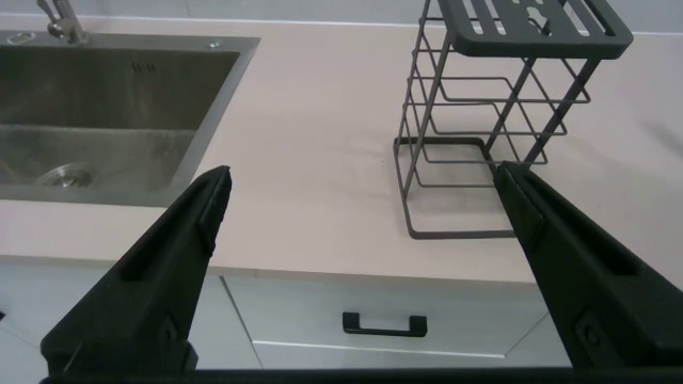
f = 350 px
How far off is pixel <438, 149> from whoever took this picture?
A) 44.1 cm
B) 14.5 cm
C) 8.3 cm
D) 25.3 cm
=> A
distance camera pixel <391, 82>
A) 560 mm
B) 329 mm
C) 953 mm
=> A
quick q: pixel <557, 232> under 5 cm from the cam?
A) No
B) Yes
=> A
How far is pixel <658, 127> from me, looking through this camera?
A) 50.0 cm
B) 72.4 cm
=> A
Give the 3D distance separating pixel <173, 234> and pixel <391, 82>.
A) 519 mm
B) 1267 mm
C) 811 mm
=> A
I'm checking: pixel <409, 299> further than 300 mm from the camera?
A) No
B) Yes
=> B
